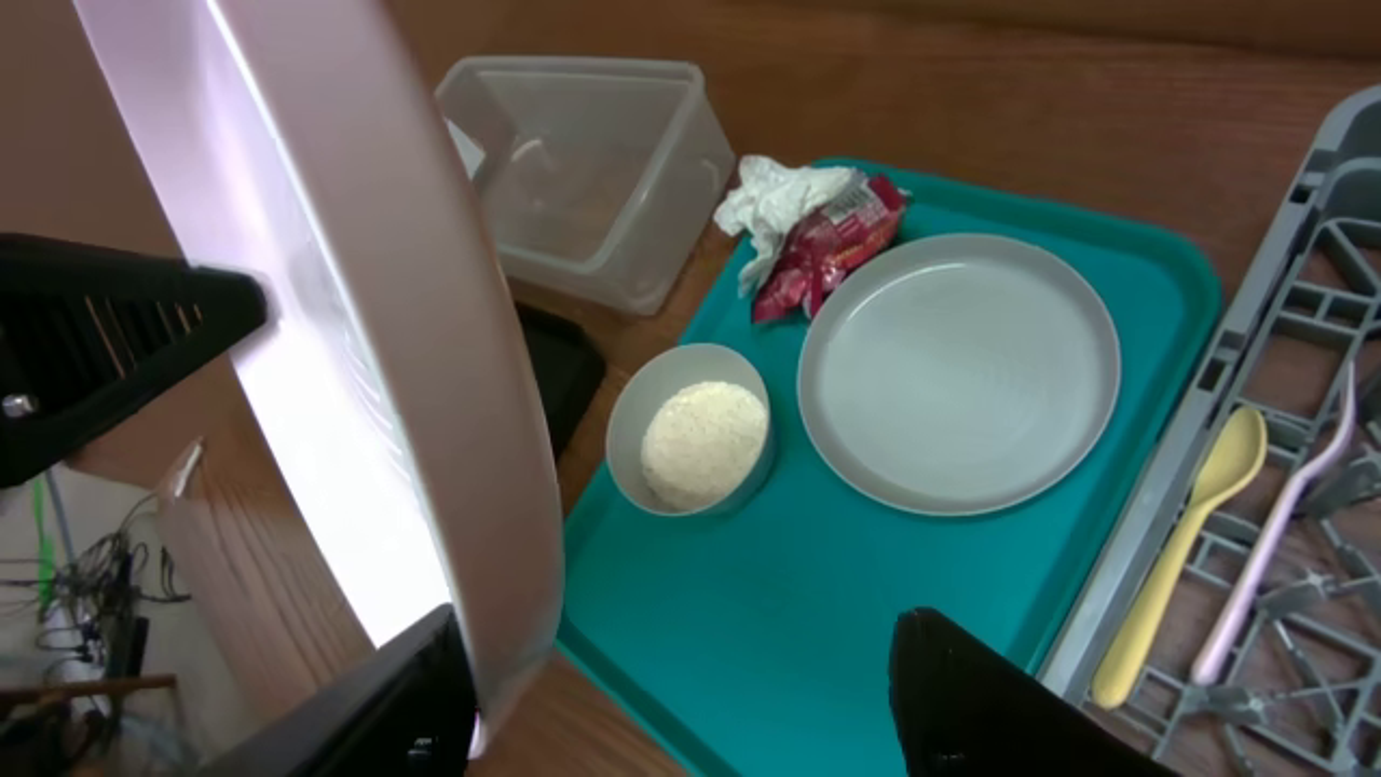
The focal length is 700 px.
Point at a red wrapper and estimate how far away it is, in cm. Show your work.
Position in the image: (846, 229)
Endpoints: (752, 318), (894, 185)
Span in the image = √((894 − 752)² + (318 − 185)²) = 195 px
Actual span ≈ 12.7 cm
Depth = focal length × actual span ÷ span in the image = 700 × 12.7 ÷ 195 = 45.6 cm
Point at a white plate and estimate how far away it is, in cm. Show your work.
Position in the image: (961, 363)
Endpoints: (799, 375), (1118, 375)
Span in the image = 1118 − 799 = 319 px
Actual span ≈ 18.5 cm
Depth = focal length × actual span ÷ span in the image = 700 × 18.5 ÷ 319 = 40.6 cm
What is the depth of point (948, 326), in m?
0.45
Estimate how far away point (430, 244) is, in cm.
6.8
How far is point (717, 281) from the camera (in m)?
0.54
